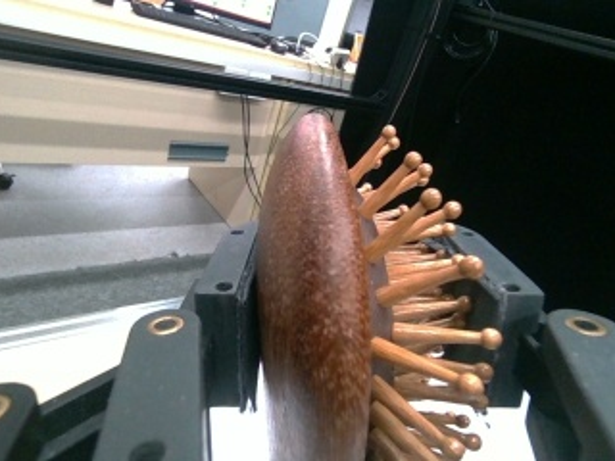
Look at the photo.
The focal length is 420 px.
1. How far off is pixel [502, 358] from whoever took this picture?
80 millimeters, roughly.
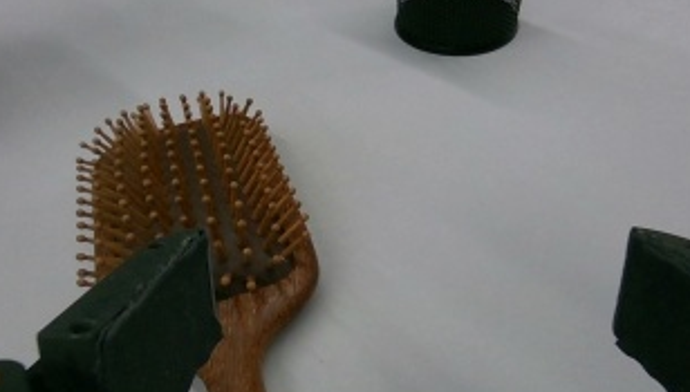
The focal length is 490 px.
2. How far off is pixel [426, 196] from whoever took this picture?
227 millimeters, roughly.
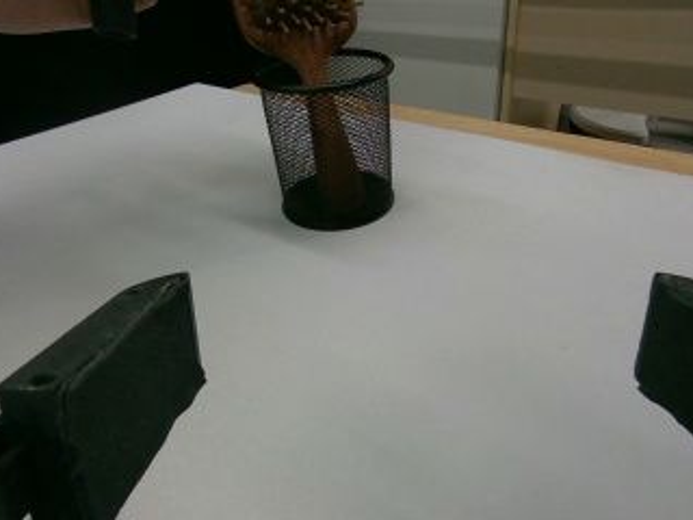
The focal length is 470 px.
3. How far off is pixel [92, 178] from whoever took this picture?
433 millimeters, roughly.
